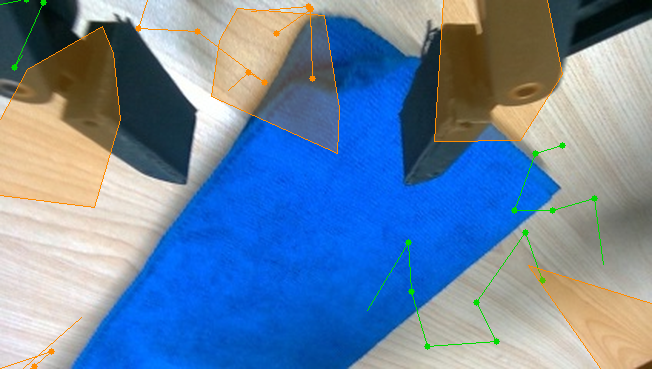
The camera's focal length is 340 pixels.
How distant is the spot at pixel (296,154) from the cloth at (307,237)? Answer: 46 mm
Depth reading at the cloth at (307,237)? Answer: 167 mm
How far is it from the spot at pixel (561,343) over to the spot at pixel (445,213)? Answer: 217 mm
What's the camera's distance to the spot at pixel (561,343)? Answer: 285 mm
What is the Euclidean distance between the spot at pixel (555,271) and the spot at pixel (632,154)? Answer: 90 mm
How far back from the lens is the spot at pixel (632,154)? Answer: 182 mm
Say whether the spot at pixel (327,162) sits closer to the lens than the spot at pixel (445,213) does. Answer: Yes
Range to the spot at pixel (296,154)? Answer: 142 mm
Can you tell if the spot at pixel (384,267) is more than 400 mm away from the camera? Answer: No
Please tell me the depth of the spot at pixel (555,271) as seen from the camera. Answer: 228 mm
